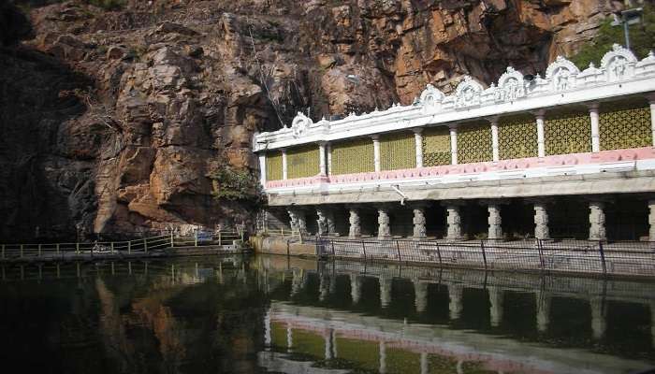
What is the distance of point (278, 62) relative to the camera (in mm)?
39219

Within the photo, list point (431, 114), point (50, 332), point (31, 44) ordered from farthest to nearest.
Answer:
point (31, 44)
point (431, 114)
point (50, 332)

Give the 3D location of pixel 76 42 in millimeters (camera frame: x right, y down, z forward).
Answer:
(-17934, -10320, 39750)

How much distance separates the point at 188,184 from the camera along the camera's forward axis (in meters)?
32.5

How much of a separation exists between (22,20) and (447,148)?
121 feet

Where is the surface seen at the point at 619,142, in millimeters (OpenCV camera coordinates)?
(11183, -1700, 21297)

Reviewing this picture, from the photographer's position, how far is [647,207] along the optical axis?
22250mm

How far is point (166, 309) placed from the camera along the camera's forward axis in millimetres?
16781

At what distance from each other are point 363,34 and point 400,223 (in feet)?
57.5

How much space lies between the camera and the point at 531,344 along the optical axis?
11.6 m

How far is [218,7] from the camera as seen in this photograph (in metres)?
45.6

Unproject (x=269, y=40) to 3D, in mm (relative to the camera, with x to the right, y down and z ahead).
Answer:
(-4240, -10790, 41031)

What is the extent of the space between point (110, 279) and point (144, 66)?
654 inches

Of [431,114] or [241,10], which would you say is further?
[241,10]

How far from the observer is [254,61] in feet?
127

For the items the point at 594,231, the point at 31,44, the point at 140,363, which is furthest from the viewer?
the point at 31,44

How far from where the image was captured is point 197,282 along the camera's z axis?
22.0 meters

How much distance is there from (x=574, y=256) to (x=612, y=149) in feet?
16.8

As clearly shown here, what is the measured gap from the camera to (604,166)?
21.3 metres

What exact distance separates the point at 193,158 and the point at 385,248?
46.1 ft

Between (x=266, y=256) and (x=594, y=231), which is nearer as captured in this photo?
(x=594, y=231)

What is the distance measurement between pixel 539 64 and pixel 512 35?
9.31 ft

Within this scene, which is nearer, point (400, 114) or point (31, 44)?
point (400, 114)
